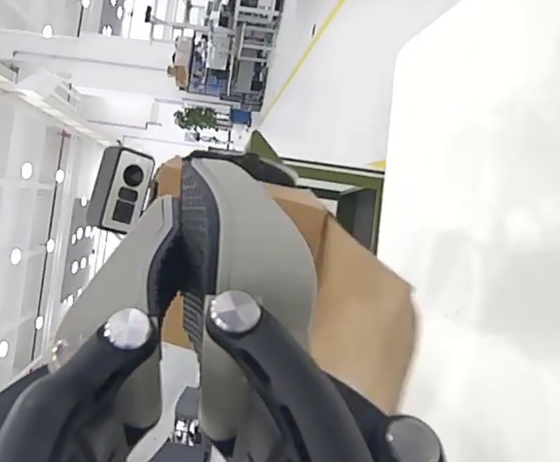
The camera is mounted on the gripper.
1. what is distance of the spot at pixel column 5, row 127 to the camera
5005 mm
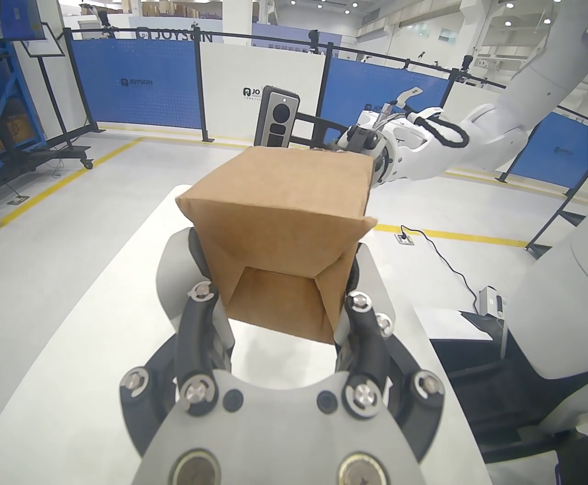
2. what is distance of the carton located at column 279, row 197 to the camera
86 mm
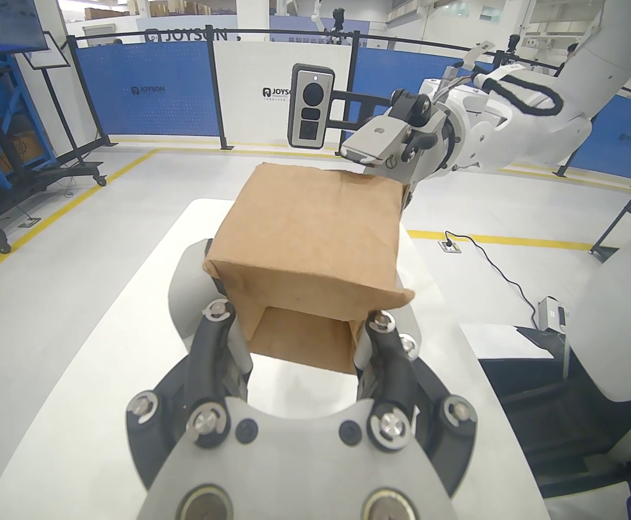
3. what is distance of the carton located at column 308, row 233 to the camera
99 mm
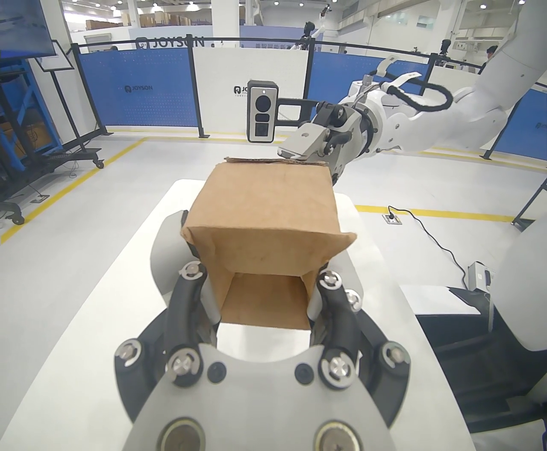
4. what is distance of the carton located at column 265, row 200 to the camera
101 mm
